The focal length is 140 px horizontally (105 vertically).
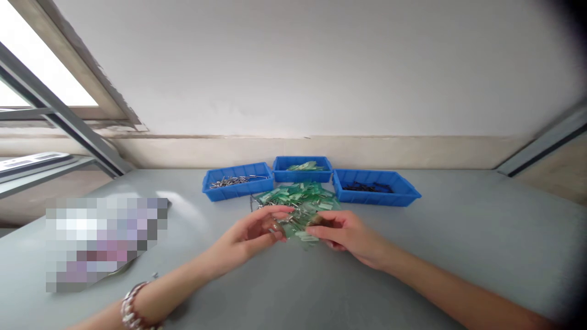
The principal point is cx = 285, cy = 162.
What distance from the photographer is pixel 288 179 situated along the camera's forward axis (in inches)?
14.18

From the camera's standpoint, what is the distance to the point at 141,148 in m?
0.42

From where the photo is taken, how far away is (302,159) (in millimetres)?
412

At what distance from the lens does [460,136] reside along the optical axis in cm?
39.0

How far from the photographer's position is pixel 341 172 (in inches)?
13.62

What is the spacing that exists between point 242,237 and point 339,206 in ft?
0.65

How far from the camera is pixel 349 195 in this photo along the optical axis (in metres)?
0.29

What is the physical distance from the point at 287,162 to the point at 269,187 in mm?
130

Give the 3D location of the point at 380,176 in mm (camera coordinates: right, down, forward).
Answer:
(229, 45, 341)

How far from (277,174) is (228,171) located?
12.5 centimetres

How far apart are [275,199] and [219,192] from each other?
4.70 inches

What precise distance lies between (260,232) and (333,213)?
4.48 inches

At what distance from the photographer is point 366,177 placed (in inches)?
13.64

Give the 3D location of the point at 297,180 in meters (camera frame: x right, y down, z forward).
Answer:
(0.030, 0.063, 0.358)

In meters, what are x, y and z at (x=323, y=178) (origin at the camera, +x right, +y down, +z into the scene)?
(0.093, 0.054, 0.348)

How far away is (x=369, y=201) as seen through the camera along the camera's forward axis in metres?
0.29

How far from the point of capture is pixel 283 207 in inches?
7.89

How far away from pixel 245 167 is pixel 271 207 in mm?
205
